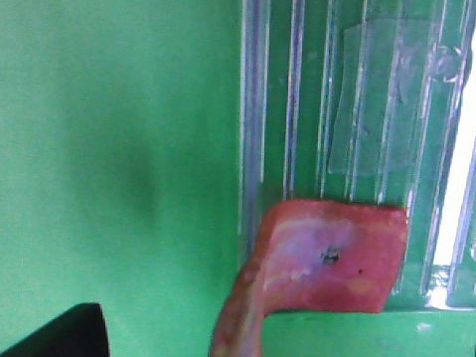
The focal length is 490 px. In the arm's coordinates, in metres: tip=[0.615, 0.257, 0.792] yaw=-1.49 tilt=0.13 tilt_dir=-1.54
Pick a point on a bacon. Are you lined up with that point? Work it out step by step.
Bacon: pixel (325, 267)
Where the gripper would land: (271, 247)
Offset right in the image ≈ 0.020 m
Offset up in the image ≈ -0.012 m
Image right, in the arm's axes = (cos(yaw), sin(yaw)) = (cos(-1.49), sin(-1.49)) = (0.081, -0.997)
Image up, in the arm's axes = (-sin(yaw), cos(yaw)) = (0.997, 0.081)
Move = offset right × image right + offset up × image up = 0.020 × (0.081, -0.997) + (-0.012) × (0.997, 0.081) = (-0.010, -0.021) m
Target = tip + move = (0.615, 0.257) + (-0.010, -0.021) = (0.605, 0.236) m
Distance to move = √((-0.010)² + (-0.021)²) = 0.023 m
Lined up (within 0.02 m)? 0.023 ≥ 0.02, so no
